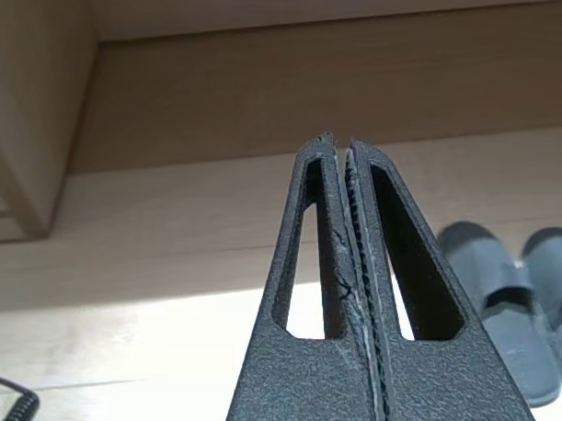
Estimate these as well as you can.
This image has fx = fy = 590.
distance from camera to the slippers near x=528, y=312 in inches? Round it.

31

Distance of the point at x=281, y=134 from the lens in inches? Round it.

41

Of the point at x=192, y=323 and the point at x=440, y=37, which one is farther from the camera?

point at x=440, y=37

